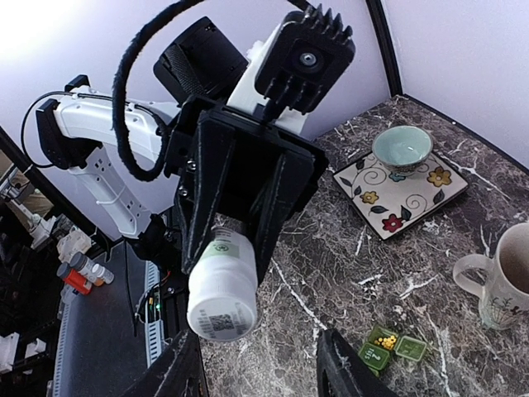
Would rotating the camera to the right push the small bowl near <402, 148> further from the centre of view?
No
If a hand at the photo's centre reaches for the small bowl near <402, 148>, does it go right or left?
Right
